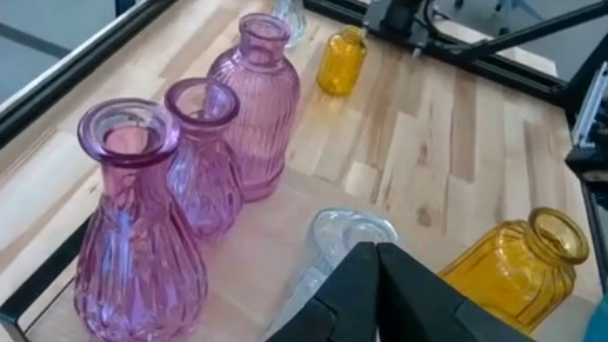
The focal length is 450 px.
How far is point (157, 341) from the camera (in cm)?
23.2
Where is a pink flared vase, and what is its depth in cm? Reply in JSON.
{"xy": [200, 98], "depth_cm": 23.3}
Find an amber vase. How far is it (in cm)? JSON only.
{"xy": [512, 272], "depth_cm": 24.2}
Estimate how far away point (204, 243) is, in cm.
29.4
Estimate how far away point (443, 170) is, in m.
0.645
